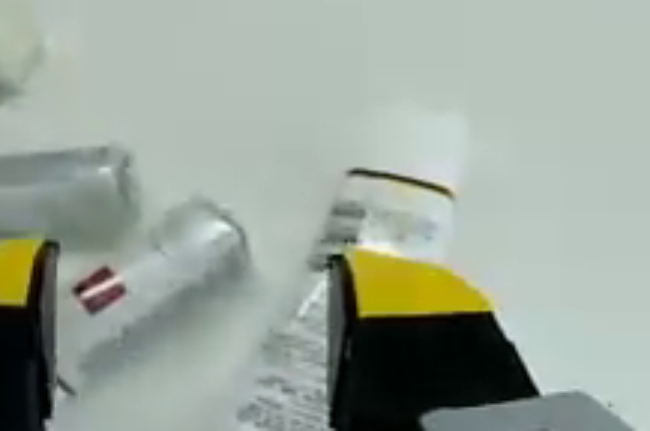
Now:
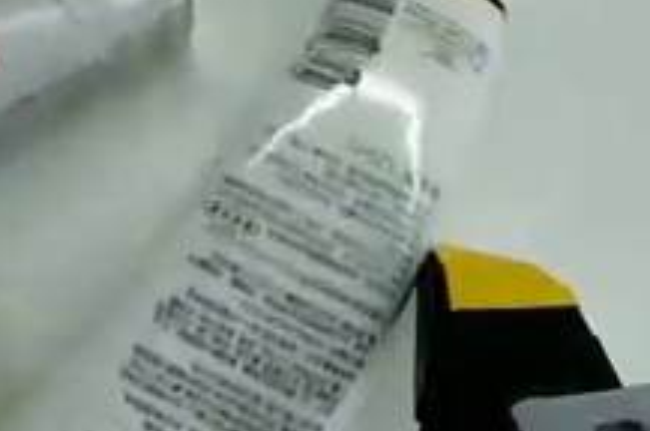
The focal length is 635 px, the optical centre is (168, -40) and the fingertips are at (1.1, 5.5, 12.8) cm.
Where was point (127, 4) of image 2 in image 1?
[204, 244]
